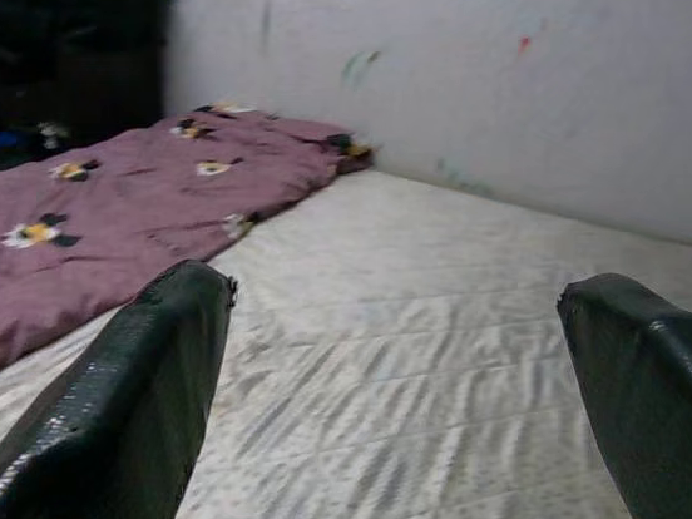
Does the point at (474, 413) appear deeper in the image than the point at (482, 290)?
A) Yes B) No
B

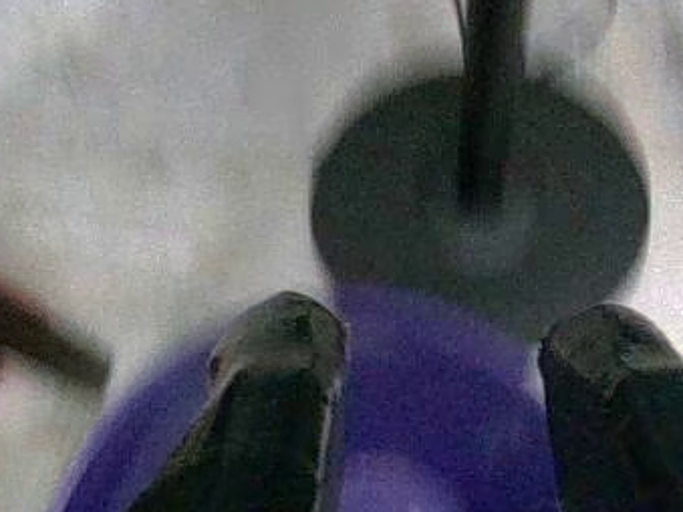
Does the point at (232, 158) appear deeper in the image than the point at (657, 488)?
A) Yes B) No
A

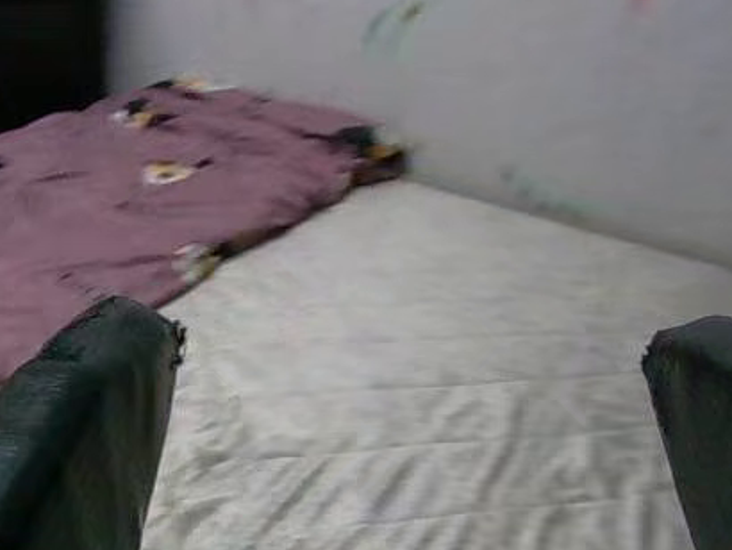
Does the point at (370, 193) appear deeper in the image than the point at (356, 536)?
A) No B) Yes
B

